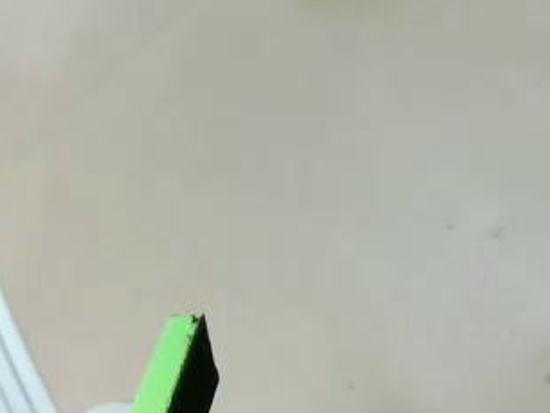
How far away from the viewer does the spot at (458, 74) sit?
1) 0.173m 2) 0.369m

2

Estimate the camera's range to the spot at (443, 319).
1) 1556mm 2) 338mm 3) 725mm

2

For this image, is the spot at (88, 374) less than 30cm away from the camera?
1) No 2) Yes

1

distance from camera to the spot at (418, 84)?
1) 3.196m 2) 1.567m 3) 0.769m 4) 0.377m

4

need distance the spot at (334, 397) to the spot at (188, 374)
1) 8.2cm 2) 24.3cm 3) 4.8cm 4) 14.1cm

2

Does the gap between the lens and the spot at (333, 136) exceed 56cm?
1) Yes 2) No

2

